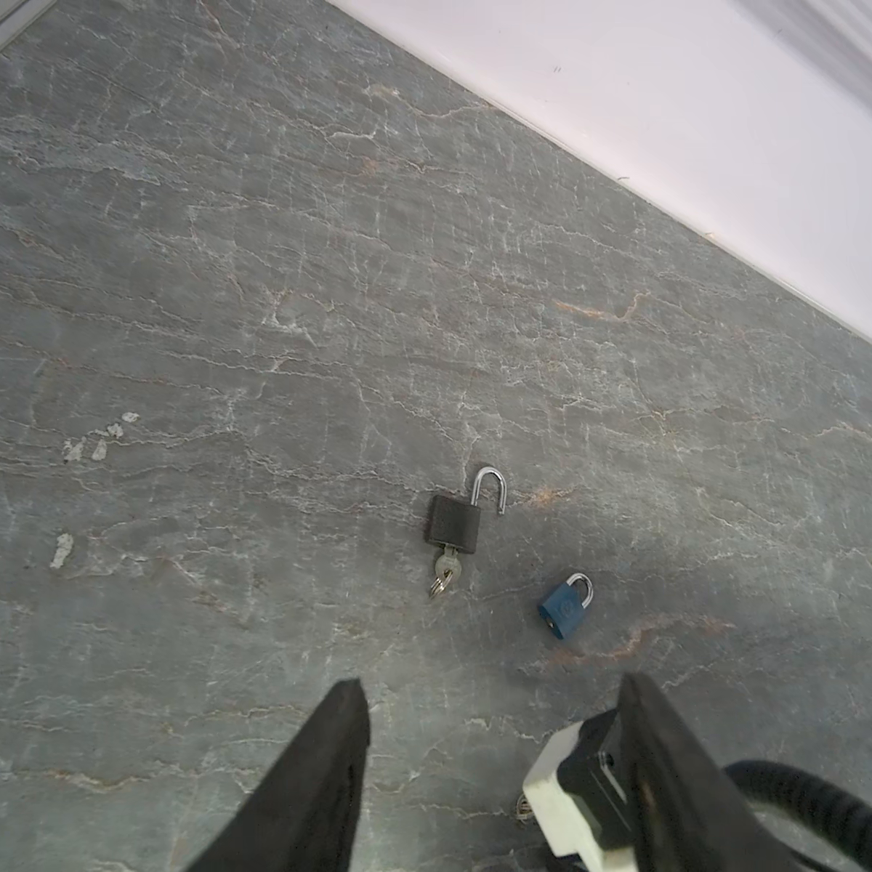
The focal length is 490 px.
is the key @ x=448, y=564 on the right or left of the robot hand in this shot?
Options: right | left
left
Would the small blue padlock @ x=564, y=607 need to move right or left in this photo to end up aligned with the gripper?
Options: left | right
left
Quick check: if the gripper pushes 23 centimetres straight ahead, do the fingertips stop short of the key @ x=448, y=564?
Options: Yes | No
No
